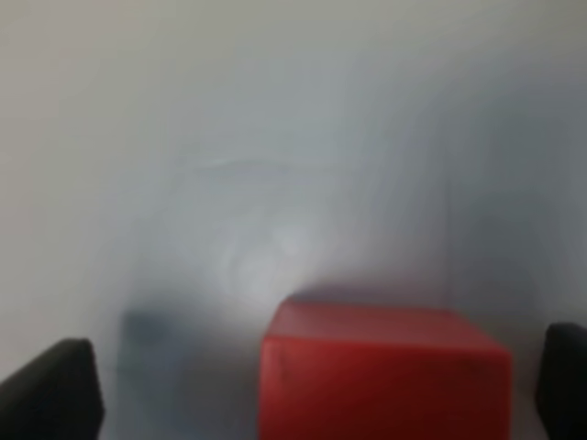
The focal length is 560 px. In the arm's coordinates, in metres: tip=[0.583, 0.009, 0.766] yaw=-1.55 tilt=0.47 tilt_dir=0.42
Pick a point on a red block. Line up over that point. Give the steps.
Red block: at (351, 371)
Going straight down, the gripper lands at: (307, 359)
Offset right in the picture ≈ 0.011 m
Offset up in the picture ≈ 0.003 m
Picture right, in the arm's axes = (cos(yaw), sin(yaw)) = (cos(-1.55), sin(-1.55)) = (0.021, -1.000)
Picture up, in the arm's axes = (-sin(yaw), cos(yaw)) = (1.000, 0.021)
Move = offset right · picture right + offset up · picture up = 0.011 · (0.021, -1.000) + 0.003 · (1.000, 0.021) = (0.003, -0.011) m
Target = tip + move = (0.583, 0.009) + (0.003, -0.011) = (0.586, -0.002) m
Distance to move = √(0.003² + (-0.011)²) = 0.011 m
Lined up already (within 0.02 m)? 0.011 < 0.02, so yes
